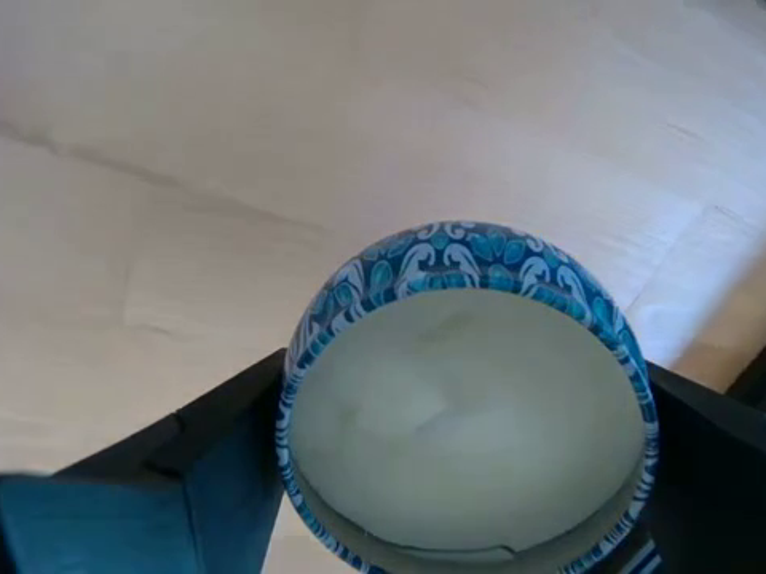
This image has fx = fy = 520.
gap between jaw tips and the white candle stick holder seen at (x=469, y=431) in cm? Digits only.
3

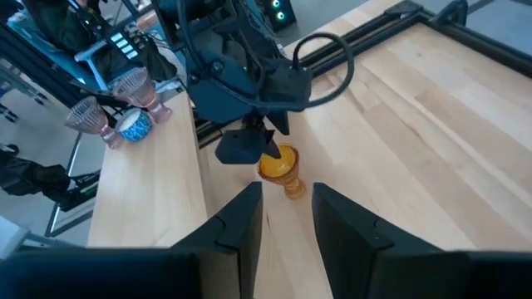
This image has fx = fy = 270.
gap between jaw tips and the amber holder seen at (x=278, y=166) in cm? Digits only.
30

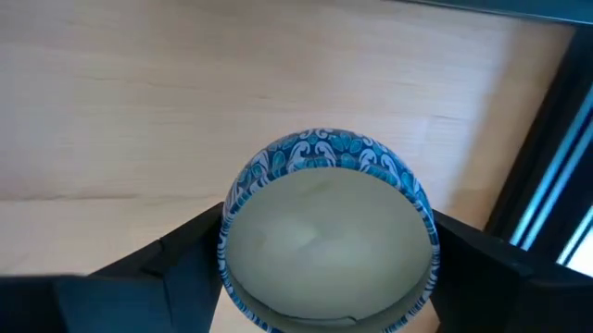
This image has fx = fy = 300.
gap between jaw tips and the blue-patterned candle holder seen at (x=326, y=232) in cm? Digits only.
3

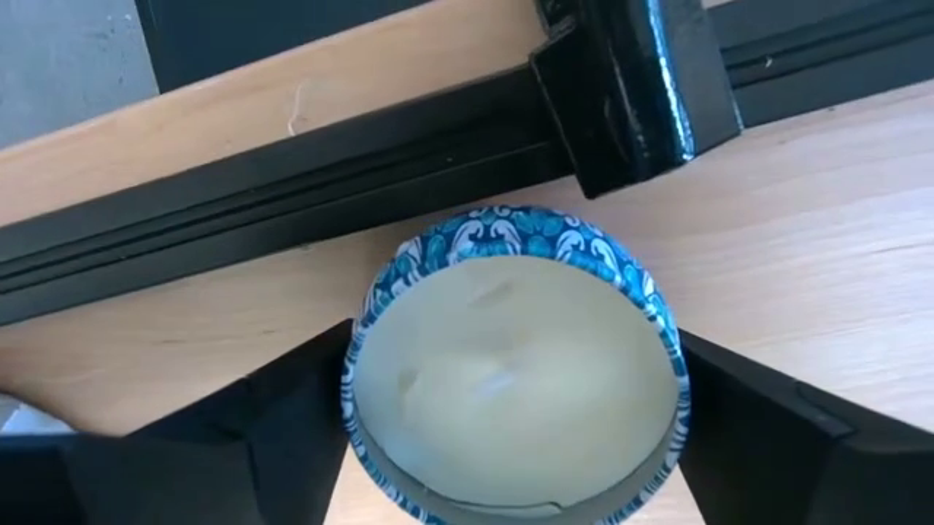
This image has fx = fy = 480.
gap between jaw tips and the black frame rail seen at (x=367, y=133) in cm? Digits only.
6

